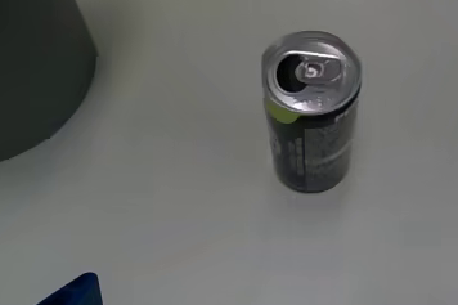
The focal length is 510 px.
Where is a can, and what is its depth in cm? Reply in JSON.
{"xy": [310, 111], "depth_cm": 25.0}
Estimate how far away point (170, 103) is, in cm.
37.5
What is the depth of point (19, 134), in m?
0.344
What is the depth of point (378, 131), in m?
0.358
